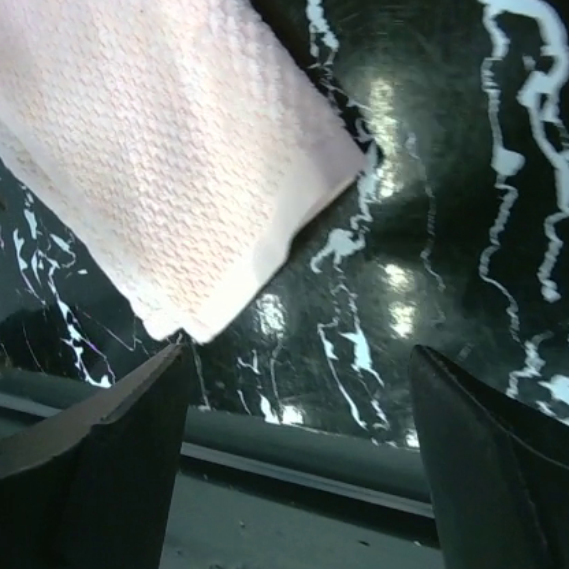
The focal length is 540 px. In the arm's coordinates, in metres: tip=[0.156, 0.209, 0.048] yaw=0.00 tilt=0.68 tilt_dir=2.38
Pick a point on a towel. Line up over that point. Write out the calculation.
Towel: pixel (130, 86)
Spot straight below the gripper: (360, 305)
Gap right in the image ~ -0.082 m
Gap up in the image ~ 0.068 m
Image right, in the arm's axes = (cos(yaw), sin(yaw)) = (cos(0.00), sin(0.00)) = (1.000, 0.000)
Image up, in the arm's axes = (-sin(yaw), cos(yaw)) = (0.000, 1.000)
Move = gap right * image right + gap up * image up = -0.082 * (1.000, 0.000) + 0.068 * (0.000, 1.000) = (-0.082, 0.068) m
Target = tip + move = (0.156, 0.209) + (-0.082, 0.068) = (0.074, 0.277) m
Length of the move = sqrt((-0.082)**2 + 0.068**2) = 0.107 m
Lined up already (within 0.02 m)? 0.107 >= 0.02, so no
